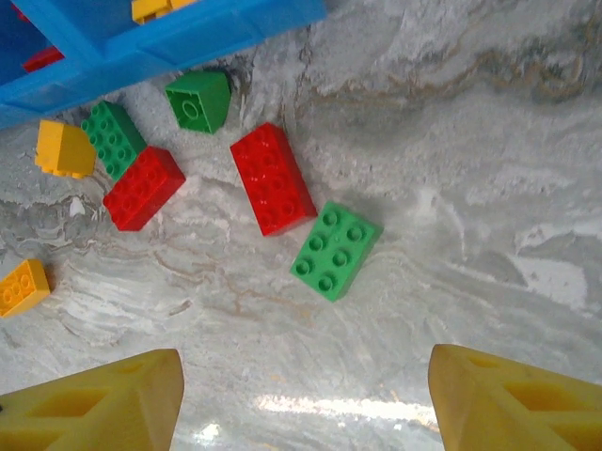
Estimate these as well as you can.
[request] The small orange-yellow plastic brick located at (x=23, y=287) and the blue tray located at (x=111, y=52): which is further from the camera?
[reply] the small orange-yellow plastic brick
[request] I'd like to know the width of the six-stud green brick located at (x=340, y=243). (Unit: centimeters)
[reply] 3.3 centimeters
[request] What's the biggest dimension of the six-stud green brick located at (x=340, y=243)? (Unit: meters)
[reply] 0.048 meters
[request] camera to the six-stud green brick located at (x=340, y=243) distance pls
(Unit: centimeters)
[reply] 20.2 centimeters
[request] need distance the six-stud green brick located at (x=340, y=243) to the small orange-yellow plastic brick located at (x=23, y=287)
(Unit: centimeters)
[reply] 30.5 centimeters
